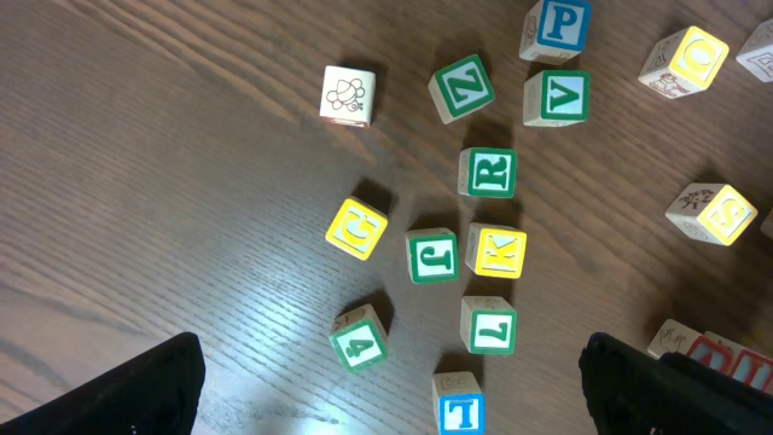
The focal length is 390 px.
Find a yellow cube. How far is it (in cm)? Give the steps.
Pixel: (358, 225)
Edge pixels: (344, 250), (369, 206)
Size in the image = √((369 − 344)² + (250 − 206)²) = 51 px
Physical size ≈ 3.2 cm
Distance from the camera = focal length × physical size / size in the image = 390 × 3.2 / 51 = 24.5 cm
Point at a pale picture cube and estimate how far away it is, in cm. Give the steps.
Pixel: (709, 212)
Edge pixels: (690, 237), (732, 188)
Size in the image = √((732 − 690)² + (237 − 188)²) = 65 px
Physical size ≈ 4.1 cm
Distance from the camera = focal length × physical size / size in the image = 390 × 4.1 / 65 = 24.6 cm
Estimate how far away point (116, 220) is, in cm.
27.0
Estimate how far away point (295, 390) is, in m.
0.285
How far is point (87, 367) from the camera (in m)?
0.279
